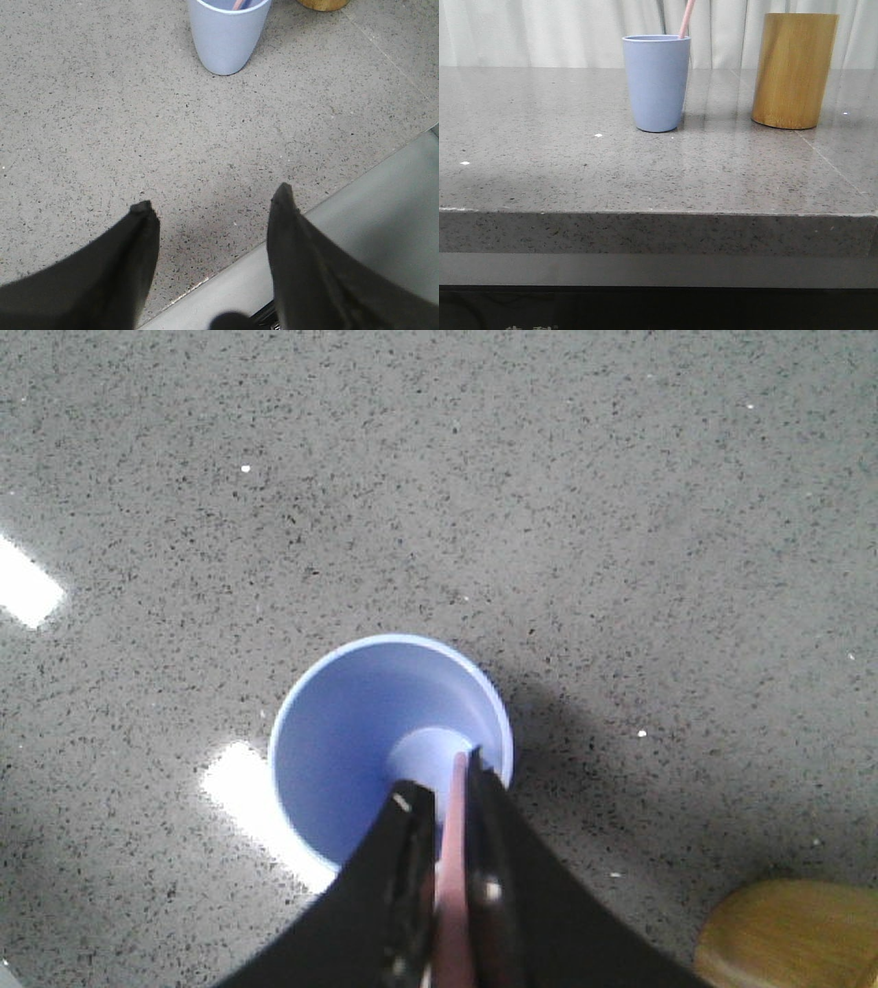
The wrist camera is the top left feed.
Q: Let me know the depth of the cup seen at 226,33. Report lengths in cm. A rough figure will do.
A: Looks like 30 cm.
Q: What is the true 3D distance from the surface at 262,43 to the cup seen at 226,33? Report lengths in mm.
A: Estimated: 111 mm.
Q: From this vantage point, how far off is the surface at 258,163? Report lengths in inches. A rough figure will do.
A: Roughly 13 in.
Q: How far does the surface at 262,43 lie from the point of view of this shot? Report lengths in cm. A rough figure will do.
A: Depth: 40 cm.
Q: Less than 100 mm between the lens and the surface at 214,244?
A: no
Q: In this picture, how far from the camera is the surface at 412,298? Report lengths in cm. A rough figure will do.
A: The camera is 7 cm from the surface at 412,298.
